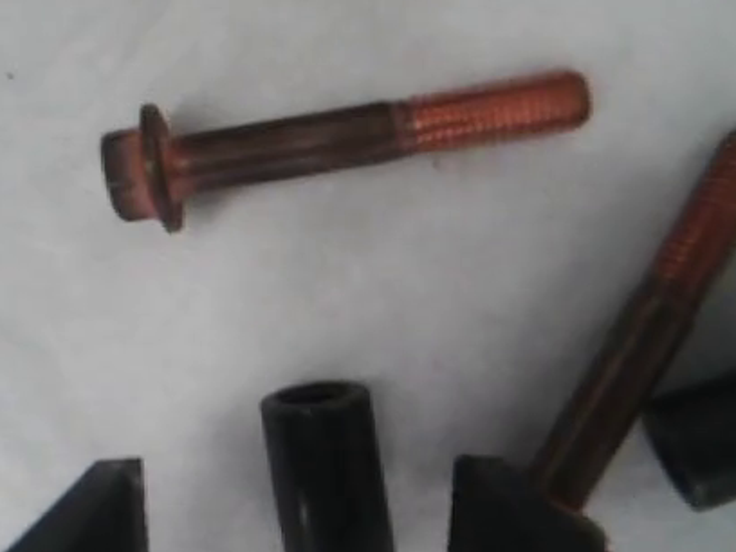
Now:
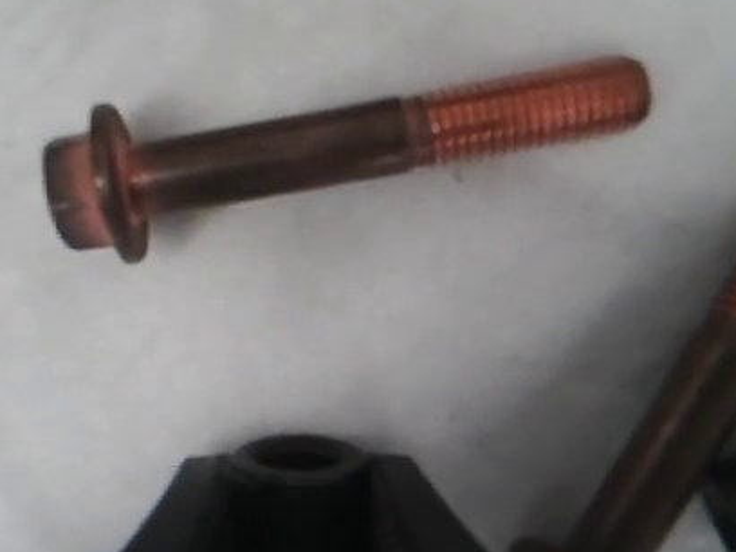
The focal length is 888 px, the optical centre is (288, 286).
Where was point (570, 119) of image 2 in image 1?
[527, 120]
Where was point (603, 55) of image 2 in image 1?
[552, 68]
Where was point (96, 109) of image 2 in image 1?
[144, 107]
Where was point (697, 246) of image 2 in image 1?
[635, 222]
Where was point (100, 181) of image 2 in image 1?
[148, 165]
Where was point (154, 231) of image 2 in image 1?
[188, 209]
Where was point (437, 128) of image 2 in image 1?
[419, 126]
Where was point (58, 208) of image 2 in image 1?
[113, 186]
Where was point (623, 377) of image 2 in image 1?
[576, 332]
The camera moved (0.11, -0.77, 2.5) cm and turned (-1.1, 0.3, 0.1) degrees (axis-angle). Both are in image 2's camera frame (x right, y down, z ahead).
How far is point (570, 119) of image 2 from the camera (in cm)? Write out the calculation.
In image 1: (527, 120)
Lens distortion: small
Corrected for the turn = (527, 120) rotated by (1.1, -0.3, -0.1) degrees = (523, 102)
Disparity in x = 523 - 570 = -47 px
Pixels from centre = 523 - 288 = 235 px
Depth = (focal length * move right - pixels from centre * move ahead) / disparity = (888 * 0.11 - 235 * 2.5) / (-47) = (97.68 - 587.5) / (-47) = -489.82 / (-47) = 10.4 cm
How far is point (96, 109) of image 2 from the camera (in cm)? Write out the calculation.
In image 1: (144, 107)
Lens distortion: small
Corrected for the turn = (144, 107) rotated by (1.1, -0.3, -0.1) degrees = (138, 89)
Disparity in x = 138 - 96 = 42 px
Pixels from centre = 138 - 288 = -150 px
Depth = (focal length * move right - pixels from centre * move ahead) / disparity = (888 * 0.11 - (-150) * 2.5) / 42 = (97.68 - (-375)) / 42 = 472.68 / 42 = 11.3 cm
